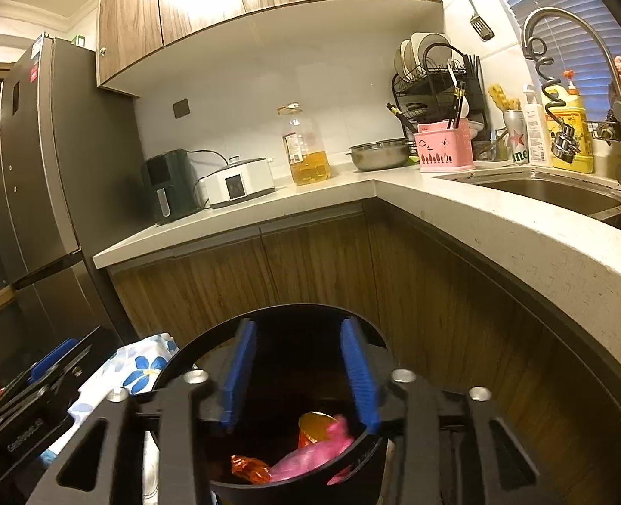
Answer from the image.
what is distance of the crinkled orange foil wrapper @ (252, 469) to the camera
About 25.1cm from the camera.
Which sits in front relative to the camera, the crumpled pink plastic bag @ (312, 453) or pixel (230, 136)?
The nearer one is the crumpled pink plastic bag @ (312, 453).
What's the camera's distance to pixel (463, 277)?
34.1cm, roughly.
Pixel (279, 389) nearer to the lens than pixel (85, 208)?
Yep.
